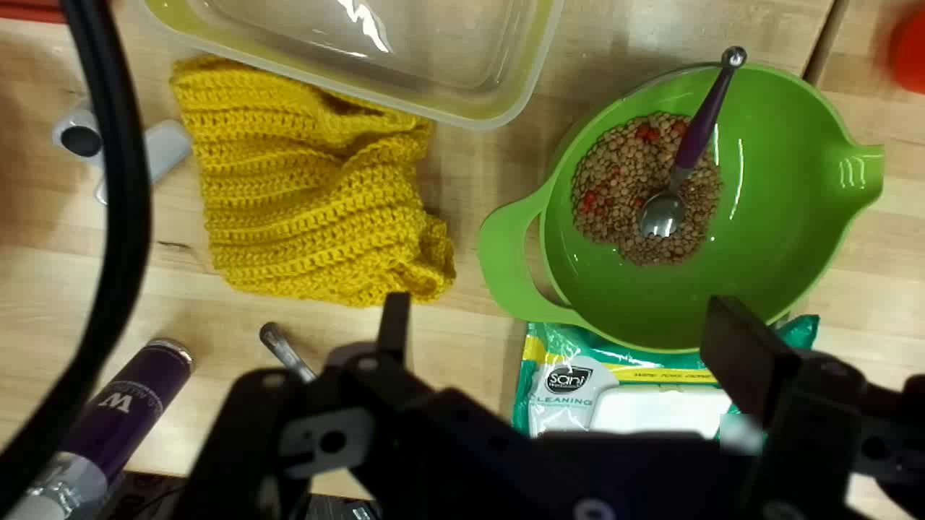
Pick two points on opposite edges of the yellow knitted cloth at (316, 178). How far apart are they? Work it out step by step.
Real size: about 15.6 cm
Endpoints: (204, 199), (418, 160)
Apparent size = sqrt((418 - 204)^2 + (199 - 160)^2) = 218 px
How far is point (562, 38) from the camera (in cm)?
36.0
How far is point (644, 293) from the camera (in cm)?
40.5
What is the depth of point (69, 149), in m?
0.349
